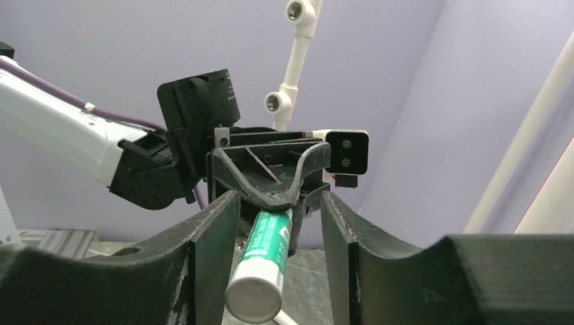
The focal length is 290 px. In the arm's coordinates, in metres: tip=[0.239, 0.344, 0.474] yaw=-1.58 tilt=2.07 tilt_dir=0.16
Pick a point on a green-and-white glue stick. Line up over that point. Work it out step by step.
Green-and-white glue stick: at (254, 292)
Where the gripper would land: (278, 204)
Offset right in the image: about -0.004 m
Offset up in the image: about -0.054 m
Image right, in the arm's axes = (cos(yaw), sin(yaw)) = (cos(-1.58), sin(-1.58)) = (-0.009, -1.000)
Image up, in the arm's axes = (-sin(yaw), cos(yaw)) = (1.000, -0.009)
Move = offset right * image right + offset up * image up = -0.004 * (-0.009, -1.000) + (-0.054) * (1.000, -0.009) = (-0.054, 0.004) m
Target = tip + move = (0.239, 0.344) + (-0.054, 0.004) = (0.185, 0.348) m
Length of the move = sqrt((-0.054)^2 + 0.004^2) = 0.054 m
Already lined up (within 0.02 m)? 0.054 >= 0.02, so no
